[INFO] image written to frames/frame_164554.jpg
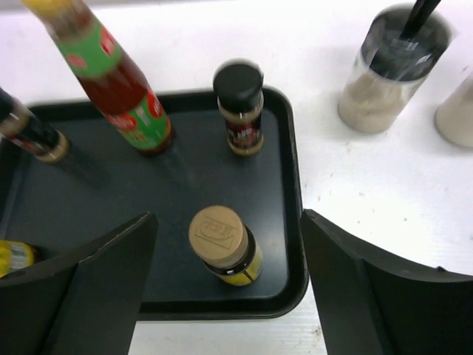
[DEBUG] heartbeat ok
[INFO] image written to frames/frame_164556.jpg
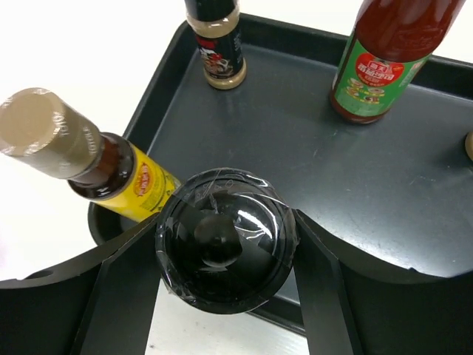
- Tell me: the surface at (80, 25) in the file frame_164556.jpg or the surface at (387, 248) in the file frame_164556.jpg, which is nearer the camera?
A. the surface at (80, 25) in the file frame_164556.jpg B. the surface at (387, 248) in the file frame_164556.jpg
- B. the surface at (387, 248) in the file frame_164556.jpg
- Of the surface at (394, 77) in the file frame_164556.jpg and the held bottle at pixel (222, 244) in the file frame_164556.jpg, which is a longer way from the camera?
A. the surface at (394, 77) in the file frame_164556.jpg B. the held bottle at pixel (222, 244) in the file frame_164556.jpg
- A. the surface at (394, 77) in the file frame_164556.jpg
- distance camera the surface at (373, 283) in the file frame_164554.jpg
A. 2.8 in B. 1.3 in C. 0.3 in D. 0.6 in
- A. 2.8 in
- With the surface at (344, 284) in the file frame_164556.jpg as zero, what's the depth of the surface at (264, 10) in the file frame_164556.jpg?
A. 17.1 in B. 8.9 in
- B. 8.9 in
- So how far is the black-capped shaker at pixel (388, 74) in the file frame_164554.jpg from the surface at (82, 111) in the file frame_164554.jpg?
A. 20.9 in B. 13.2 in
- B. 13.2 in
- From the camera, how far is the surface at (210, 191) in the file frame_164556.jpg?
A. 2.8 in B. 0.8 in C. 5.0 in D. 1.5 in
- C. 5.0 in
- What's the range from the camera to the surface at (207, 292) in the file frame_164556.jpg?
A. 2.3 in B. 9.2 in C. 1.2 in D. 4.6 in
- D. 4.6 in
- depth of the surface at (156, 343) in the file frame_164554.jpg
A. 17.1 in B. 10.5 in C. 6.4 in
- B. 10.5 in
